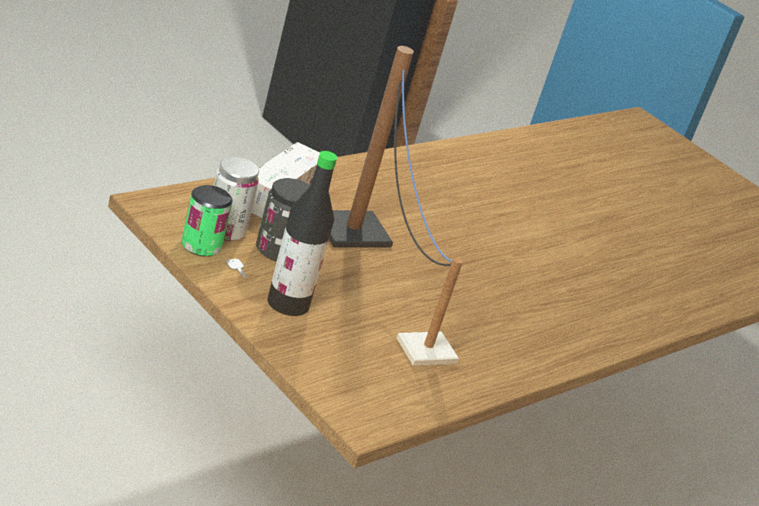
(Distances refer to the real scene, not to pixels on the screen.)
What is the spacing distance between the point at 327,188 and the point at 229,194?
249mm

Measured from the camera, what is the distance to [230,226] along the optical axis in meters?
2.444

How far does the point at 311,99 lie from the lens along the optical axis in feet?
13.188

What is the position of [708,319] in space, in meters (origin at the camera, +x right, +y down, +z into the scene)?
(0.654, 0.132, 2.677)

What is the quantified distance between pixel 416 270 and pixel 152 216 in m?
0.504

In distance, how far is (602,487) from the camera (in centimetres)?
312.2

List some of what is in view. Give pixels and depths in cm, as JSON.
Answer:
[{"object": "can", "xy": [206, 220], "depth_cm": 235.9}, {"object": "key", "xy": [236, 266], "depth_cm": 240.0}]

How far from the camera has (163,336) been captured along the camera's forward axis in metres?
3.173

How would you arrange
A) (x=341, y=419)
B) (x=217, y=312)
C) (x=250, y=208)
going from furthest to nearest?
(x=250, y=208) → (x=217, y=312) → (x=341, y=419)

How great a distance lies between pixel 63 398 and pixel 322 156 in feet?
3.415

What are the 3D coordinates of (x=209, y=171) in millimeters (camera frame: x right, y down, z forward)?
(-488, -233, 3865)

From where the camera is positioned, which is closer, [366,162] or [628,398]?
[366,162]

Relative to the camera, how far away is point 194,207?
2356 millimetres

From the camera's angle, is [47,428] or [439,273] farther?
[47,428]

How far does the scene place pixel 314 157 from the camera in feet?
8.763

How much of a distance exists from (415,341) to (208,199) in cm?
44.0

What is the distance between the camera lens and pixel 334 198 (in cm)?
269.9

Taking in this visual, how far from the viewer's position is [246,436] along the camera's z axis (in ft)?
9.684
